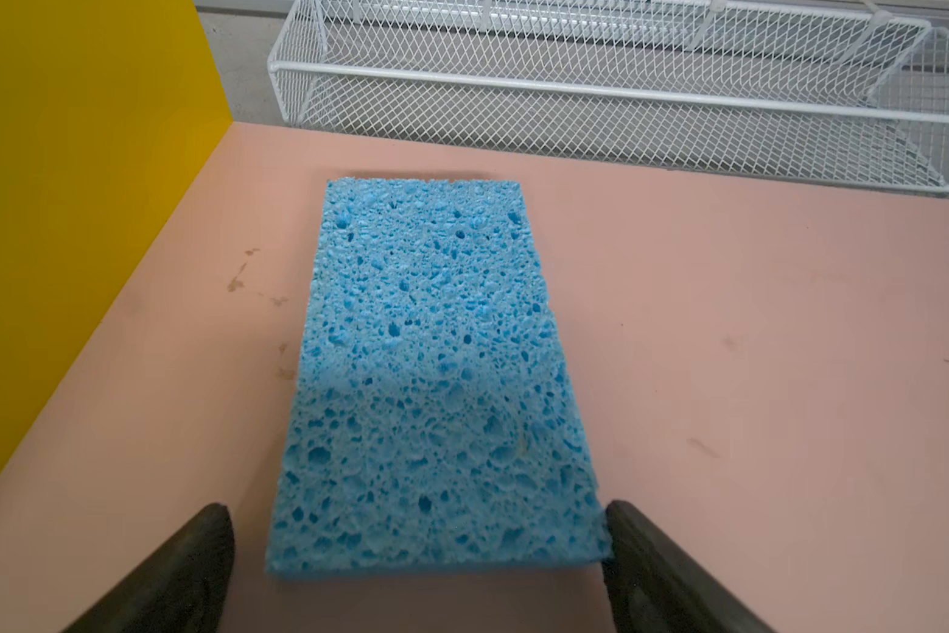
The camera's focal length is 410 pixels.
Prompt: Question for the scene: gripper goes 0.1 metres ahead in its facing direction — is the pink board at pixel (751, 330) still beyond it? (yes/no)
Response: No.

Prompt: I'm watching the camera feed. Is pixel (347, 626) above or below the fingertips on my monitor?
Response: Below.

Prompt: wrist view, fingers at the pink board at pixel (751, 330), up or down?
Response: Up.

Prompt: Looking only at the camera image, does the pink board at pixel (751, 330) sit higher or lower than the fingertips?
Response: Higher.

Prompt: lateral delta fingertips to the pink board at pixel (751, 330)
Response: Right: 0.116 metres.

